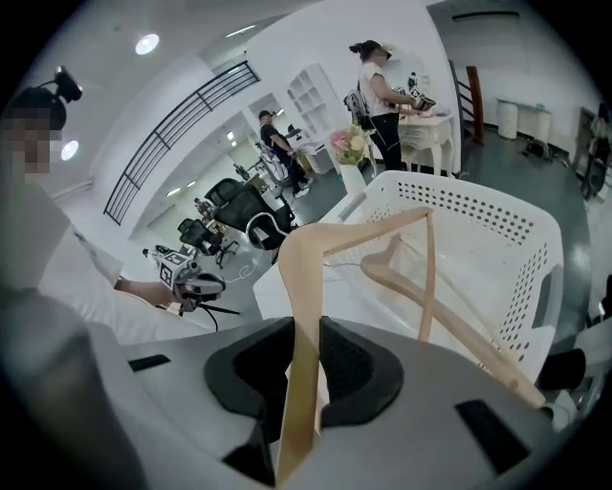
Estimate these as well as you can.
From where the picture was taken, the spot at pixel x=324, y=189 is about 2536 mm away.
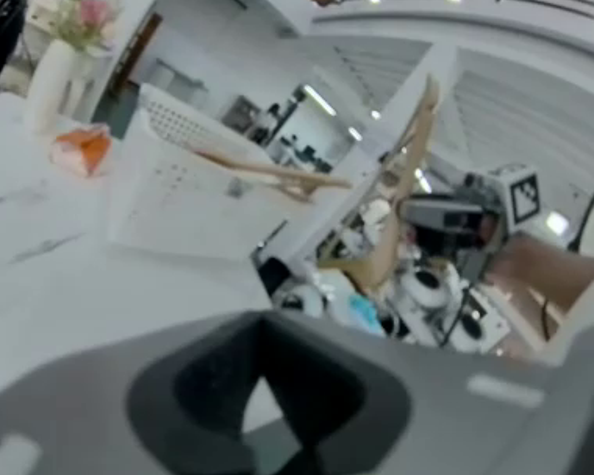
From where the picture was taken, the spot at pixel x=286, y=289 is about 1609 mm away.
